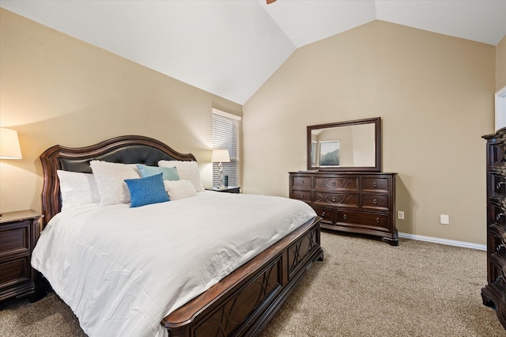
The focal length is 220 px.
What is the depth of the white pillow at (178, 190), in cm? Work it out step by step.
Opposite edges: (165, 190), (196, 190)
Real span ≈ 36.6 cm
Apparent span = 196 - 165 = 31 px
Distance from the camera = focal length × real span / apparent span = 220 × 36.6 / 31 = 259.7 cm
